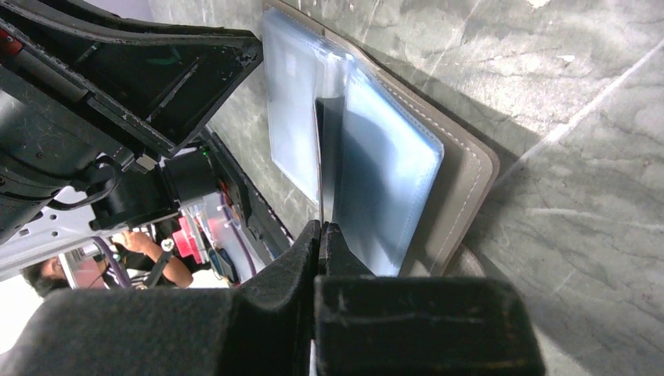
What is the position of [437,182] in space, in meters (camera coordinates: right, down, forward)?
(0.035, -0.001, 0.119)

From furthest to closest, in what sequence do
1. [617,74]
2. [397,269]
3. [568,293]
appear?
[397,269] > [568,293] > [617,74]

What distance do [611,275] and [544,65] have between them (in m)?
0.057

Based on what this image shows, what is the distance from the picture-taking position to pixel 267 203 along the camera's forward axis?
34.5 cm

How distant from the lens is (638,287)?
8.3cm

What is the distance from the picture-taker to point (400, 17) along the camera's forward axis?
11.7cm

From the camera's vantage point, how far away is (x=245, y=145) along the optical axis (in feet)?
1.132

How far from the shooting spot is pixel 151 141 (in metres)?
0.188

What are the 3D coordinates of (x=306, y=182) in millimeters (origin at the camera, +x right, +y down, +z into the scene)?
(-19, -2, 204)

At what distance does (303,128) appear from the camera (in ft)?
0.597

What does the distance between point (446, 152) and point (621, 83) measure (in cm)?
4.8

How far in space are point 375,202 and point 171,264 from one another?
4.681 ft

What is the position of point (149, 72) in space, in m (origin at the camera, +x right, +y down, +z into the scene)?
(-0.101, -0.061, 0.180)

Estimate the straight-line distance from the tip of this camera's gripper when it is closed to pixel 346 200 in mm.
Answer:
27

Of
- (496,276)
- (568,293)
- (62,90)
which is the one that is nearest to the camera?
(568,293)

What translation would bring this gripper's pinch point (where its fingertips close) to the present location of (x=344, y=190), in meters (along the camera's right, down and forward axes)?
(0.009, -0.017, 0.020)

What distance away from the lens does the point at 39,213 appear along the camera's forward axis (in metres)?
0.350

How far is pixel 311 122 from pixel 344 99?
3.1 centimetres

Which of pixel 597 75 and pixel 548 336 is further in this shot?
pixel 548 336

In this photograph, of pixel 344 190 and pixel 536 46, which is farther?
pixel 344 190

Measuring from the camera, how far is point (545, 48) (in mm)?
82

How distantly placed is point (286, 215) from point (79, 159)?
158 mm

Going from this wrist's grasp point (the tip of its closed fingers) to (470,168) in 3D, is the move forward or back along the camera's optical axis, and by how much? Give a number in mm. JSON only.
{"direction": "back", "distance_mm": 43}

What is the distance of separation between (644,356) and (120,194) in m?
0.435

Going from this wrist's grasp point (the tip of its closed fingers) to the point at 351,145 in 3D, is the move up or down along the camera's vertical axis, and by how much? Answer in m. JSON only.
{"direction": "up", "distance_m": 0.037}

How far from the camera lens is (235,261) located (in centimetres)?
69.3

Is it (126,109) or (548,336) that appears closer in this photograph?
(548,336)
